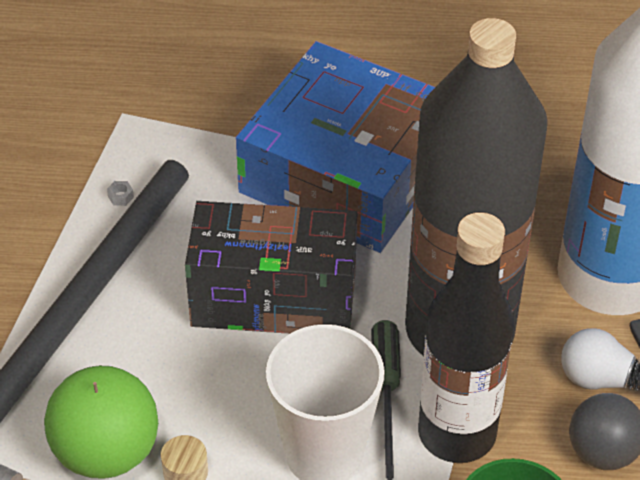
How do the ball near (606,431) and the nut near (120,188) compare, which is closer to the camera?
the ball
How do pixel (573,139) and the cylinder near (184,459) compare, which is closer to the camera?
the cylinder near (184,459)
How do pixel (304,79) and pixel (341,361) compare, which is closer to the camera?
pixel (341,361)
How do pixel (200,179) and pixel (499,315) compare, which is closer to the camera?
pixel (499,315)
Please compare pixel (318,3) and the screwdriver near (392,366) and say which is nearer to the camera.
the screwdriver near (392,366)
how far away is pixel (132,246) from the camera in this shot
around 1.35 m
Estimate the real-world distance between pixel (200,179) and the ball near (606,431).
around 0.43 m
